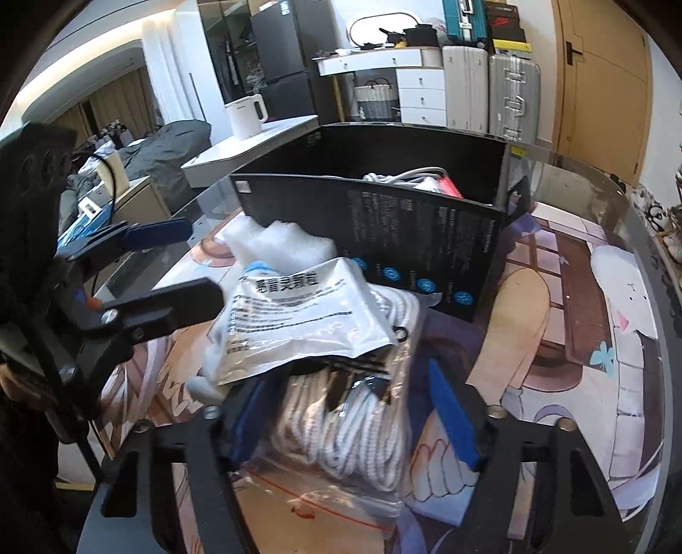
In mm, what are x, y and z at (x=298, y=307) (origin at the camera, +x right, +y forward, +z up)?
(-26, 123, -6)

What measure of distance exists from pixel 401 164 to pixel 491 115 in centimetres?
173.1

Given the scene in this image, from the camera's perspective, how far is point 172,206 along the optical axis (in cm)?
132.9

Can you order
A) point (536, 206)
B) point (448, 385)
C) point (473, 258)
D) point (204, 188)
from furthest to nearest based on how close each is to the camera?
point (204, 188) → point (536, 206) → point (473, 258) → point (448, 385)

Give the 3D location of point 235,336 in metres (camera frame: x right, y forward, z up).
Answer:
(-0.053, 0.108, -0.018)

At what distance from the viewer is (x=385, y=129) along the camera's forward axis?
19.3 centimetres

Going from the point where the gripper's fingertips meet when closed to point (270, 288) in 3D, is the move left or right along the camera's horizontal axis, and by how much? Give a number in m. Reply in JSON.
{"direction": "left", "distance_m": 0.044}

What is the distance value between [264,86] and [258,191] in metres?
2.648

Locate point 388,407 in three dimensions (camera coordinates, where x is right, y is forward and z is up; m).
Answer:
(0.013, 0.093, -0.043)

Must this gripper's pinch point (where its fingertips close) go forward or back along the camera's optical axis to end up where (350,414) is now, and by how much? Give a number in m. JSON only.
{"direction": "back", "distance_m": 0.036}

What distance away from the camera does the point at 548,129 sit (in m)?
1.356

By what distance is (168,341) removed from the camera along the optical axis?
162mm

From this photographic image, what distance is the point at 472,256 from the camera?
10.9 centimetres

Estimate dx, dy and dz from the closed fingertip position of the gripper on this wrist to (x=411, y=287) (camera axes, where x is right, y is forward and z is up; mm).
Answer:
(32, 19, 41)

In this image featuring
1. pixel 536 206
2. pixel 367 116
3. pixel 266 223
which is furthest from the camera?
pixel 367 116

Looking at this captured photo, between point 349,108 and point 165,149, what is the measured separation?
63.31 inches

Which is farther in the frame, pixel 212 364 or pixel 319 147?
pixel 319 147

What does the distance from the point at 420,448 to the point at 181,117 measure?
153.61 inches

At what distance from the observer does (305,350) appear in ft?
0.343

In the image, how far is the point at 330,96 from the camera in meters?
1.796

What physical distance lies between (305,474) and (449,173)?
230 millimetres

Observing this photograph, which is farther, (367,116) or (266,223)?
(367,116)

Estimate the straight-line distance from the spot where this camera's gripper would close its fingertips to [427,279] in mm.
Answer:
59

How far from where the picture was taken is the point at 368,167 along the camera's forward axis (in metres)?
0.230

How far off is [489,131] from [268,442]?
1.972 m

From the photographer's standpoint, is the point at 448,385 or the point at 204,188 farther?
the point at 204,188

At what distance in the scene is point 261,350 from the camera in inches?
4.07
